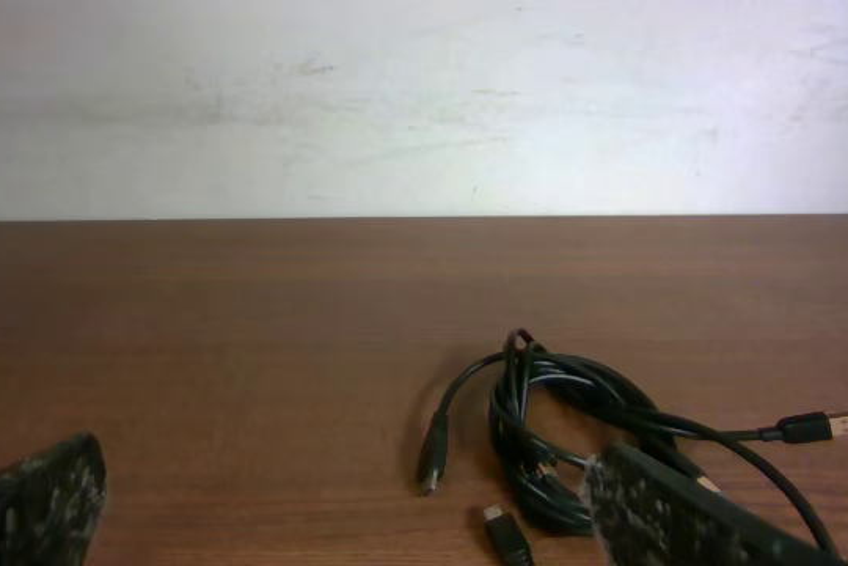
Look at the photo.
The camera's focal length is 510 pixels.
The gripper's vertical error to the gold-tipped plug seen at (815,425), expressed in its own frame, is 14.5 cm down.
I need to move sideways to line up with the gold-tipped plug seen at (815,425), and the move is 28.5 cm to the right.
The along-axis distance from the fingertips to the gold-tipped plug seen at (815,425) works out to 17.4 cm.
